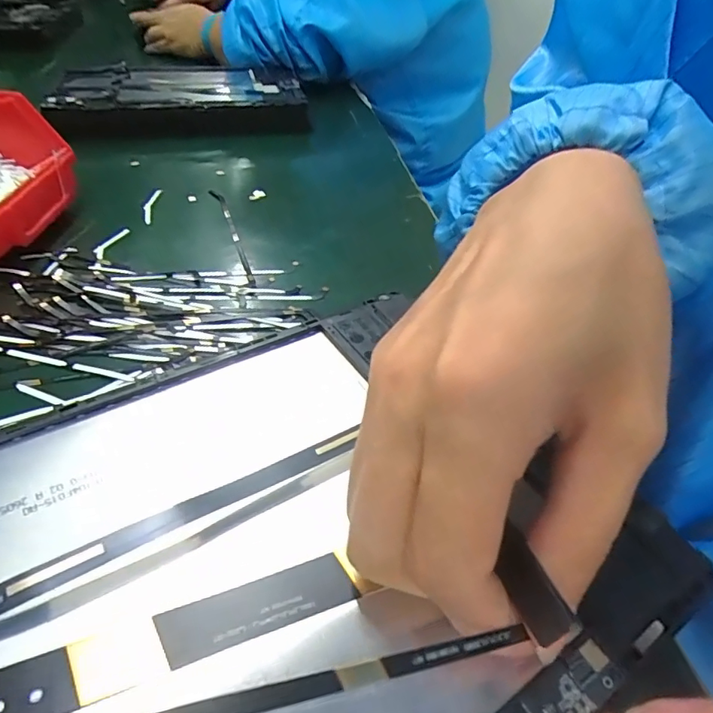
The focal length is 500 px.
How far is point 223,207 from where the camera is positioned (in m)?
0.373

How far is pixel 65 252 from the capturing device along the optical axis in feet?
1.038

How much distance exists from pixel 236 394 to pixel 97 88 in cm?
45.0

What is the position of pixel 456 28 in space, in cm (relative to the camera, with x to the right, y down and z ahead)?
(13.0, -42.4, 64.2)

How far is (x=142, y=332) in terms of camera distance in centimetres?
26.7

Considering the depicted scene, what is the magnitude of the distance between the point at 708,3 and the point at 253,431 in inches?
9.74

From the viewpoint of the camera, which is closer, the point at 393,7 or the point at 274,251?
the point at 274,251

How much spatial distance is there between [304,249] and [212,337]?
110 millimetres

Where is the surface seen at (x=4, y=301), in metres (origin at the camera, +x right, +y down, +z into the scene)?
(-0.199, -0.031, 0.281)

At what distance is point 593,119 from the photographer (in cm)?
16.2

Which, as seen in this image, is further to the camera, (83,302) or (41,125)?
(41,125)

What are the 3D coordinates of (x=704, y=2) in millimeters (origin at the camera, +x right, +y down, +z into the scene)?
(141, -143, 201)

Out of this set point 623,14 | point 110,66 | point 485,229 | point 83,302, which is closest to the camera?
point 485,229

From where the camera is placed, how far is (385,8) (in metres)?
0.550

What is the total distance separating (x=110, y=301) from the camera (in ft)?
0.931

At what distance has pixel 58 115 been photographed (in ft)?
1.419

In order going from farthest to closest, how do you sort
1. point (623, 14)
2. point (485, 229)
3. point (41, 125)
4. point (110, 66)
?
point (110, 66) → point (41, 125) → point (623, 14) → point (485, 229)

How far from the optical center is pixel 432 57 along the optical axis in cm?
64.5

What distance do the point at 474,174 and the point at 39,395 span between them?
0.216m

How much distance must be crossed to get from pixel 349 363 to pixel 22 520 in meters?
0.112

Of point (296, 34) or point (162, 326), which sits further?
point (296, 34)

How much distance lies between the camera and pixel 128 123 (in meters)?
0.453

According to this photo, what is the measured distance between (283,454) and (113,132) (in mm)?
405
